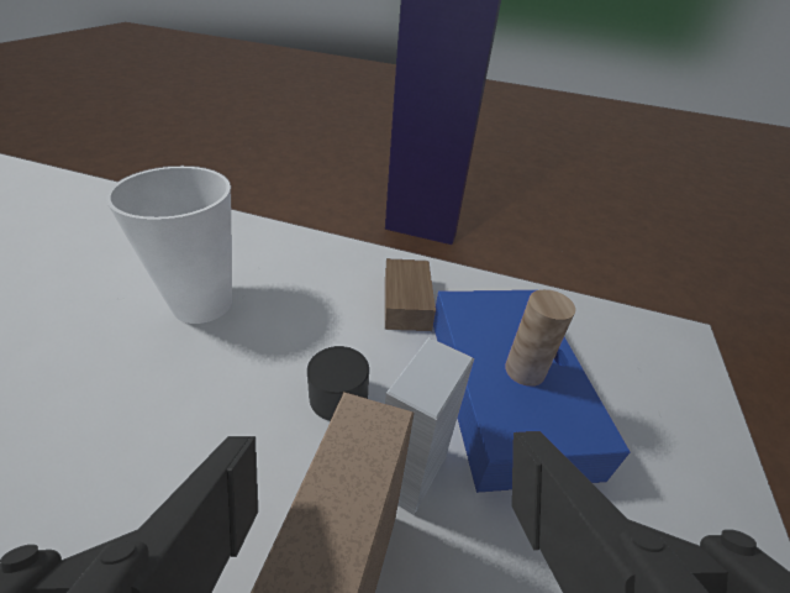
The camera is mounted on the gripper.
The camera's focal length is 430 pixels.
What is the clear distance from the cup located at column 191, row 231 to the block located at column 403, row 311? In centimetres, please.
10.8 cm

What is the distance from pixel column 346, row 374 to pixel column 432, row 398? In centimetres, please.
8.6 cm

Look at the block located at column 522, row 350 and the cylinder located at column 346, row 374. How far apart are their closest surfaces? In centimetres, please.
5.2 cm

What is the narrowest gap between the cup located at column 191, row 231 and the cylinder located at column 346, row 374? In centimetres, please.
8.8 cm

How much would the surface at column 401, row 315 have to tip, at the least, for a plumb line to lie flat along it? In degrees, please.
1 deg

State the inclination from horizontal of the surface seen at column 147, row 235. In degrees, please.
83 deg

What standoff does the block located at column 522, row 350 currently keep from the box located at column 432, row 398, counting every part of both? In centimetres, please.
1.2 cm

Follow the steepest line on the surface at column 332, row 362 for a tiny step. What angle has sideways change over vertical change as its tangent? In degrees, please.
90 deg

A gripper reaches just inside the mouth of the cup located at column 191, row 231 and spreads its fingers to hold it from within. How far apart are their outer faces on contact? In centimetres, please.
6.3 cm

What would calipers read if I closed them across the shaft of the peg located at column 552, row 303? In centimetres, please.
2.3 cm

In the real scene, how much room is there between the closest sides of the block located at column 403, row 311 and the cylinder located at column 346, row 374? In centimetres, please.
4.9 cm

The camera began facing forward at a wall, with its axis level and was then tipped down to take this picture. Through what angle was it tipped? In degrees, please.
40 deg

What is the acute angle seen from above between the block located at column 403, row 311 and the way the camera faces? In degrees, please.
5 deg

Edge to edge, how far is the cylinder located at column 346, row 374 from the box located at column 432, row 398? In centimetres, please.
3.3 cm

